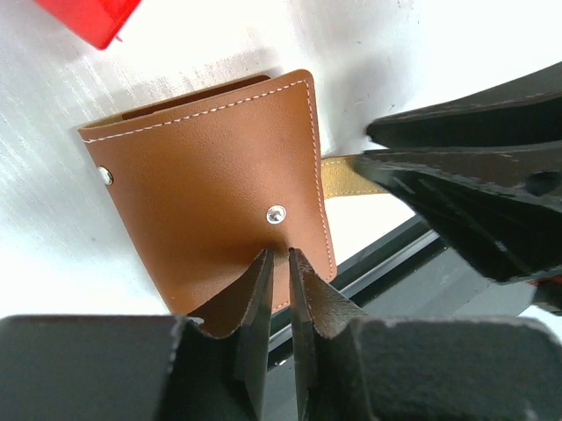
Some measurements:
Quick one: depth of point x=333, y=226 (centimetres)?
Roughly 18.2 cm.
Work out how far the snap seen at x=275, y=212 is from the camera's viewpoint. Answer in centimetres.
Estimated at 14.2 cm.
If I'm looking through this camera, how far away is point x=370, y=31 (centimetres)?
Somewhere near 14.5 cm.
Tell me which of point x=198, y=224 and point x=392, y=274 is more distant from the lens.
Farther: point x=392, y=274
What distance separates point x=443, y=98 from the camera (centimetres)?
Depth: 17.6 cm.
